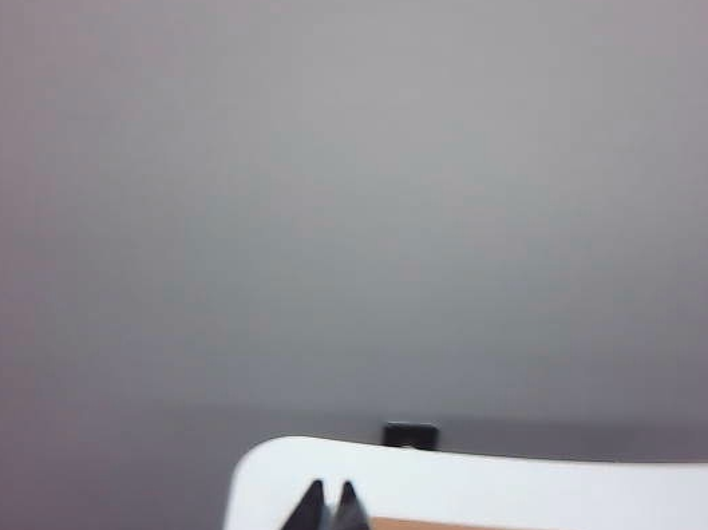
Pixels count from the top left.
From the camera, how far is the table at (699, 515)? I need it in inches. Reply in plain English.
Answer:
Around 18.8 inches.
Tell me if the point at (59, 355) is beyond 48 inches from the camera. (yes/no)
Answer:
no
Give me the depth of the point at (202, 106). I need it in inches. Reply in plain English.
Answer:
That's 27.6 inches.
